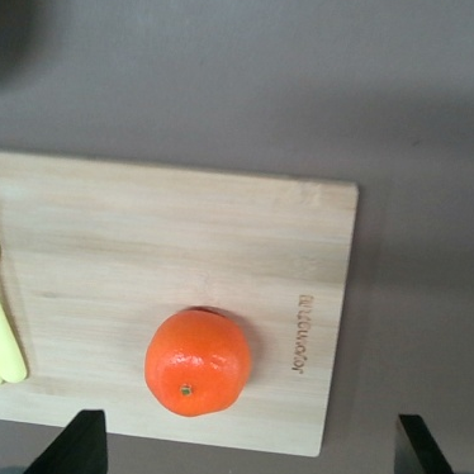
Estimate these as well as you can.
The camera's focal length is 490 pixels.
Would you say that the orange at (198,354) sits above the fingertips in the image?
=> yes
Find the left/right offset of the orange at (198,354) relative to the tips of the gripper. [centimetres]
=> 4.7 cm to the left
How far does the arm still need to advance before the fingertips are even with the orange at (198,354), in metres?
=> 0.165 m
